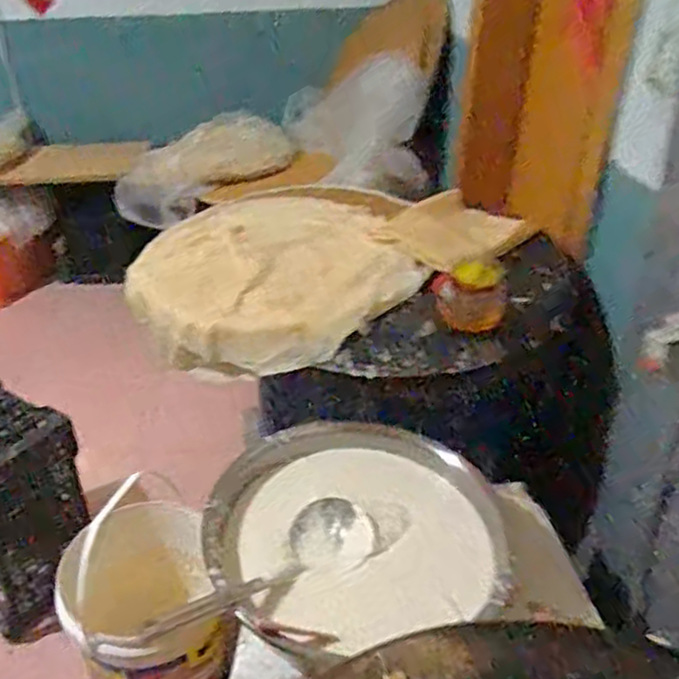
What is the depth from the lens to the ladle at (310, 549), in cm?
86.5
